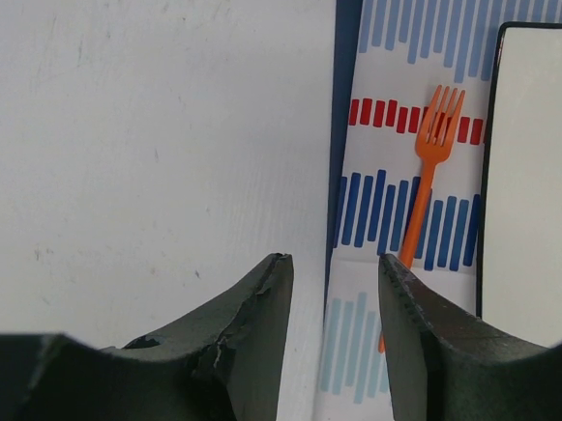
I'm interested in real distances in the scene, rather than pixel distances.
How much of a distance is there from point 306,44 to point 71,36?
7.12 inches

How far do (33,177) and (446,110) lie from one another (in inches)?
12.35

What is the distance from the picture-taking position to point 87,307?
13.67 inches

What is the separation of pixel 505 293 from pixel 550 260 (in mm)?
34

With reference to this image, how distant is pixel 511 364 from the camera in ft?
0.130

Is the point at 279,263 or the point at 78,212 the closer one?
the point at 279,263

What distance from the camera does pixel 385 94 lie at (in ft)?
0.859

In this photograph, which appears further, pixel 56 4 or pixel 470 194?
pixel 56 4

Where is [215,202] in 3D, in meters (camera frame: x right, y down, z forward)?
(-0.046, -0.006, 0.310)

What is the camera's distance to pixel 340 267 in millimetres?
279

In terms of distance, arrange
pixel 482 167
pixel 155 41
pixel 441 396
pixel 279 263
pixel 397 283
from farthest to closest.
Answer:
pixel 155 41, pixel 482 167, pixel 279 263, pixel 397 283, pixel 441 396

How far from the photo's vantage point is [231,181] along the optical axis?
0.306 m

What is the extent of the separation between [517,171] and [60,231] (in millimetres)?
334

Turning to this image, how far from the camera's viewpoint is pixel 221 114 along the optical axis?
304 millimetres

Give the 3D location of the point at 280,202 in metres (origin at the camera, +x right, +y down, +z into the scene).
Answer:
(0.000, -0.006, 0.296)

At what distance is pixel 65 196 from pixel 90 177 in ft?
0.089

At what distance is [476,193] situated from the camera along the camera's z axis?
25.7 centimetres

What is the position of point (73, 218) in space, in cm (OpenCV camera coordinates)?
(-15.7, 0.6, 34.5)

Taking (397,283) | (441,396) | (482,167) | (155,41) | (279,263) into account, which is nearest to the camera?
(441,396)

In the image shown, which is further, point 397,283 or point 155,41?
point 155,41

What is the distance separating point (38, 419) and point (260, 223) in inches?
10.52

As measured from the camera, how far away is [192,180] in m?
0.314

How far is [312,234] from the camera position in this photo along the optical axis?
291mm
